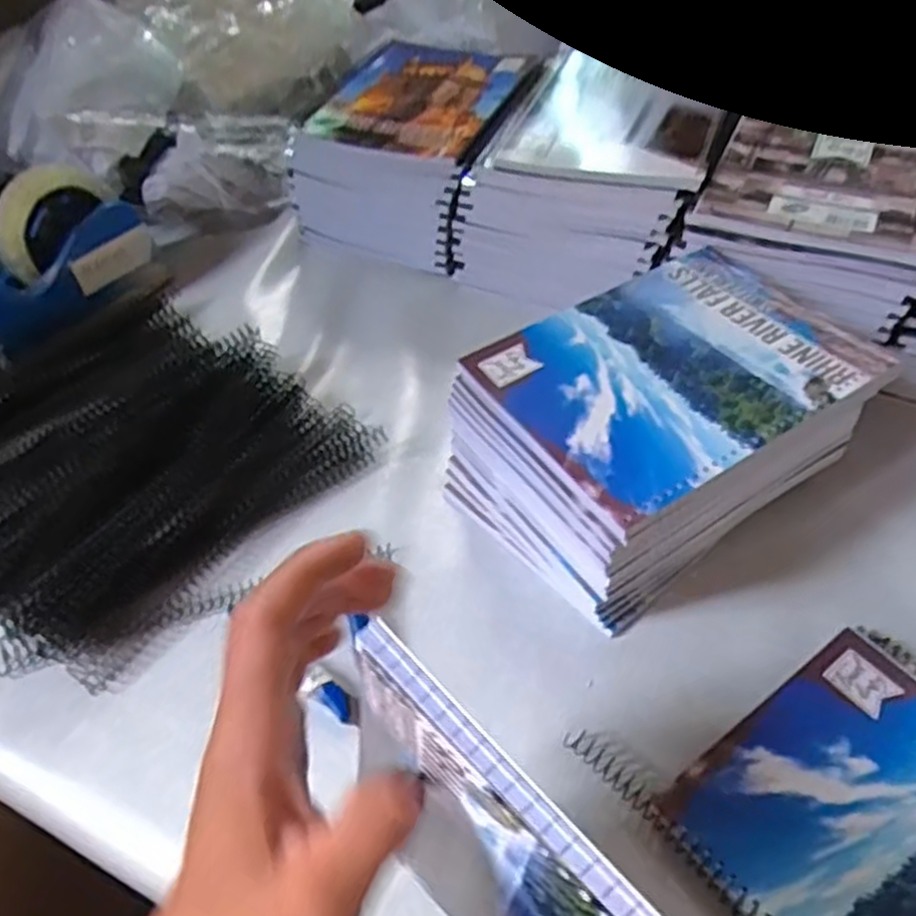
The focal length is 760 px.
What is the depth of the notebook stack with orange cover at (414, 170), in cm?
67.4
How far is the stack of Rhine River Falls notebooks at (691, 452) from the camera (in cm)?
45.5
